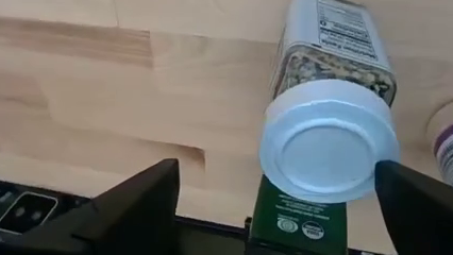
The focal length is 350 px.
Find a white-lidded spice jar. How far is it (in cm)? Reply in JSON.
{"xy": [330, 136], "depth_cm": 10.8}
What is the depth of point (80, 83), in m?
0.26
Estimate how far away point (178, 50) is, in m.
0.23
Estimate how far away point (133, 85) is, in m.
0.25
